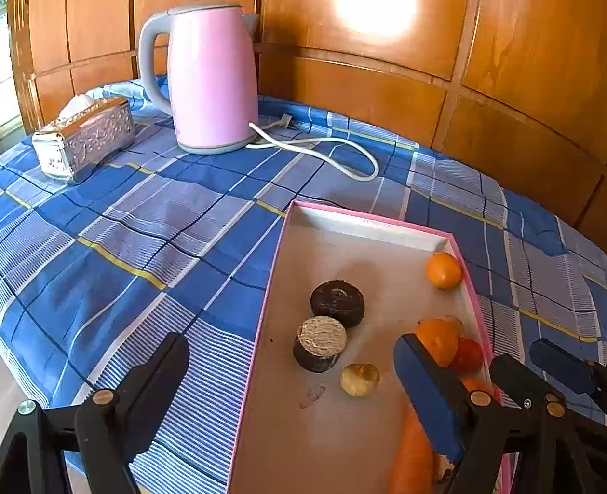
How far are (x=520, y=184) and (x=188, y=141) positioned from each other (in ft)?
2.03

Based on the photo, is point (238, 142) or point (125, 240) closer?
point (125, 240)

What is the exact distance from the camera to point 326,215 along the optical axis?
31.0 centimetres

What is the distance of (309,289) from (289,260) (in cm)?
3.6

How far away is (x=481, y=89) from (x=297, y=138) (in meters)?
0.35

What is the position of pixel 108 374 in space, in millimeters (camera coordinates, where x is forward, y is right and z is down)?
(171, -144, 95)

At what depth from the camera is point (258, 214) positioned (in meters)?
0.33

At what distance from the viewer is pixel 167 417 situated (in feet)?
0.54

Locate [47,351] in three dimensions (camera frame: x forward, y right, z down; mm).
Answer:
(172, -219, 89)

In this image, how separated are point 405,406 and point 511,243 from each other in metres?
0.32

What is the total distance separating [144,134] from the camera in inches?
19.28

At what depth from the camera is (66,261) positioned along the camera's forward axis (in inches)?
9.78

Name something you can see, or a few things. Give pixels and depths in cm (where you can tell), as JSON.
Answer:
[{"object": "small yellowish fruit", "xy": [360, 380], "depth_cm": 17.9}, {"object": "pink-rimmed shallow box", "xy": [365, 225], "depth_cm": 31.2}, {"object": "carrot", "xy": [411, 462], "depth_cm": 13.5}, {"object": "pink kettle", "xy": [211, 76], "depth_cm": 35.9}, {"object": "white cord", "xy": [331, 148]}, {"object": "silver tissue box", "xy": [83, 137], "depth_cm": 34.6}]

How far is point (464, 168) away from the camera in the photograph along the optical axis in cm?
47.4

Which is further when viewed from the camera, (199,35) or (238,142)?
(238,142)

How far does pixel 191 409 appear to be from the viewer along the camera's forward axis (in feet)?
0.57

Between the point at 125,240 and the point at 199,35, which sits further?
the point at 199,35

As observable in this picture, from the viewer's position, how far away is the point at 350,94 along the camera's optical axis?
49.9 centimetres
